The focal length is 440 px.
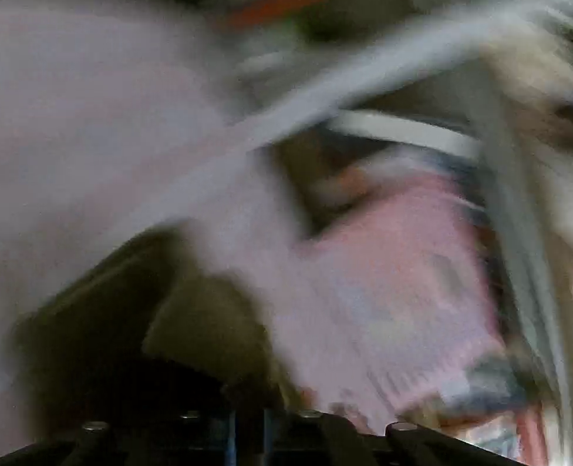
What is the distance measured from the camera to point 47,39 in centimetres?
25.1

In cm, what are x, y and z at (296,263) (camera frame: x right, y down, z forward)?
(1.1, 3.3, 48.4)

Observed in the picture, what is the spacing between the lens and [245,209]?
421mm

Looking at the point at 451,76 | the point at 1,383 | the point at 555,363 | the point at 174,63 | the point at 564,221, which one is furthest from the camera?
the point at 555,363

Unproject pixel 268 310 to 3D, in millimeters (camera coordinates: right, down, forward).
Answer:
(-15, 66, 374)

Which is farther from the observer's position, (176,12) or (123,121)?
(176,12)

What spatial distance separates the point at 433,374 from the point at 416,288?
149 millimetres

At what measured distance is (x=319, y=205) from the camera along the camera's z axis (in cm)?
58.5

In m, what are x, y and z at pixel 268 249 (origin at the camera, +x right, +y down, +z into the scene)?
(-0.018, 0.016, 0.428)

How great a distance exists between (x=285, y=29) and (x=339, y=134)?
0.535 ft

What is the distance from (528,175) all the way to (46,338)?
616 mm

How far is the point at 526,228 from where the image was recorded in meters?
0.63

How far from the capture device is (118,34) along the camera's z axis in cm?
34.4

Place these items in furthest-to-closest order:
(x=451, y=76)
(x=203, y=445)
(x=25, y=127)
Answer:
(x=451, y=76), (x=25, y=127), (x=203, y=445)

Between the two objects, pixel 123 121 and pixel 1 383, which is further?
pixel 123 121

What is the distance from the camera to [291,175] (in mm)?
570

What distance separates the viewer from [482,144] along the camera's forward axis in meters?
0.60

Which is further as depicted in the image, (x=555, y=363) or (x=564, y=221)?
(x=555, y=363)

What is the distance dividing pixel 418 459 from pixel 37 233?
19.1 centimetres

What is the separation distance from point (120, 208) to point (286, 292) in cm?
20.9

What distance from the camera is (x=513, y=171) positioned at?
1.988 feet

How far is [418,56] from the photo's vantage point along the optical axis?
1.543ft

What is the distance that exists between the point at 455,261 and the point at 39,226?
0.53m
